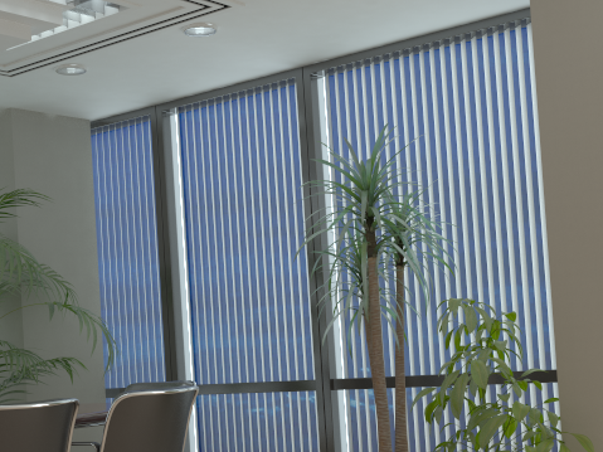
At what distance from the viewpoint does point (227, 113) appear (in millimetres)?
8766

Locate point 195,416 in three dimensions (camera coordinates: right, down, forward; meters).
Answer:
(-0.84, 1.52, 8.81)

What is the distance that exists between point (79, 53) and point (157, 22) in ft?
2.80

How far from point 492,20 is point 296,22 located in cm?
126

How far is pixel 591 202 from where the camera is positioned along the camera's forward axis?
576 cm

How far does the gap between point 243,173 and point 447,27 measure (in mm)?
2062

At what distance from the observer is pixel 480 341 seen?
603 cm

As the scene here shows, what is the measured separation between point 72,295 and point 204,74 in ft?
7.25

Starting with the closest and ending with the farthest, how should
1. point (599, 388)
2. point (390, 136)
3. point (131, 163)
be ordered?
point (599, 388) < point (390, 136) < point (131, 163)

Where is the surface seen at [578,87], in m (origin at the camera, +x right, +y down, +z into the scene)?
(1.45, -0.72, 5.84)

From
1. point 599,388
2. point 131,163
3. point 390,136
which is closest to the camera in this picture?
point 599,388

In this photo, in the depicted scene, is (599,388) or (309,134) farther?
(309,134)

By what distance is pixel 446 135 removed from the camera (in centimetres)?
747

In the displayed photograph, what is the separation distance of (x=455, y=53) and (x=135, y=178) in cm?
321

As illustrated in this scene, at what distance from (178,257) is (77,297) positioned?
0.92 m

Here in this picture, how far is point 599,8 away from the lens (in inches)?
228

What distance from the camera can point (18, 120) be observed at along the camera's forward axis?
29.1 feet

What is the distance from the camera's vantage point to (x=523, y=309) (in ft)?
23.2

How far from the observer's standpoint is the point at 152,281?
30.2 feet

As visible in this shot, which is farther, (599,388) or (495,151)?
(495,151)

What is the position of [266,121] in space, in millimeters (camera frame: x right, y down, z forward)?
(-265, -788, 8515)

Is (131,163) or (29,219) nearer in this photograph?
(29,219)

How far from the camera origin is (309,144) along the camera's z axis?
317 inches
